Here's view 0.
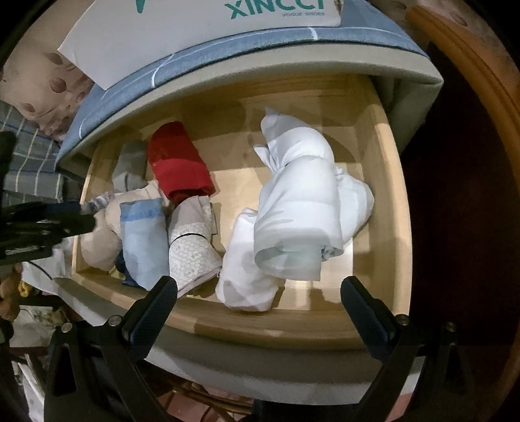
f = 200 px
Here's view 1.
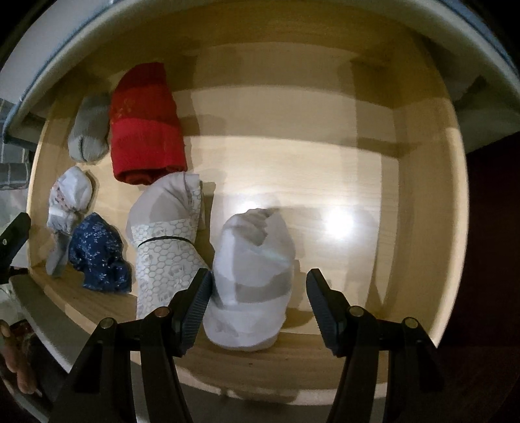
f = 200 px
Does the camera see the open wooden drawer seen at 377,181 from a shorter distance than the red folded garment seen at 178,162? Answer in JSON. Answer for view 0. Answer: {"result": true}
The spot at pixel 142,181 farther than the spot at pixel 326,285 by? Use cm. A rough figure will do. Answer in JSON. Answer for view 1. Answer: {"result_cm": 5}
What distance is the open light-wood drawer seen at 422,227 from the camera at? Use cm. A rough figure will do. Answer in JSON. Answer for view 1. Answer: {"result_cm": 10}
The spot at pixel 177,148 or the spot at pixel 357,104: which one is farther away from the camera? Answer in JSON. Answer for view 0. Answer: {"result": "spot at pixel 177,148"}
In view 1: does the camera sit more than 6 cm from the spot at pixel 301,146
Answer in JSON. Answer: {"result": true}
